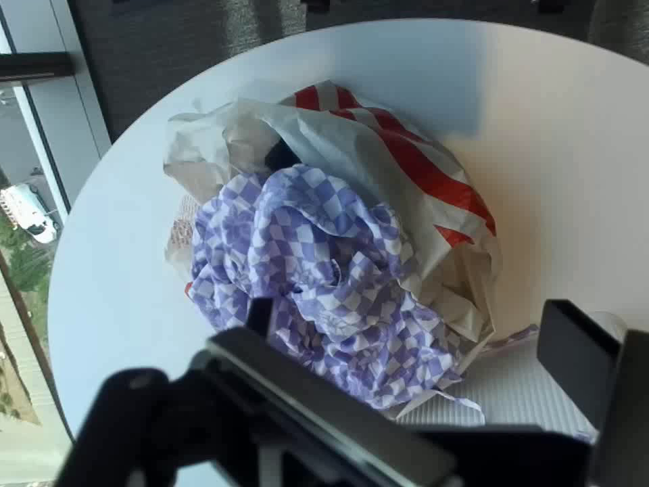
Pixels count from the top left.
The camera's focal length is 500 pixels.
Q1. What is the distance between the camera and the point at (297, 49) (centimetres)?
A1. 46.6 cm

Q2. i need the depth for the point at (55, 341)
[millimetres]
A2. 716 mm

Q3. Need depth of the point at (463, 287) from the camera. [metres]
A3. 0.440 m

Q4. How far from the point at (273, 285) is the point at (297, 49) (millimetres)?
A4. 224 mm

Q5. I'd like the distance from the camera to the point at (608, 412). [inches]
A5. 3.7 in

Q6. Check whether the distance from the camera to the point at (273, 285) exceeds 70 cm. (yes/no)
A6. no

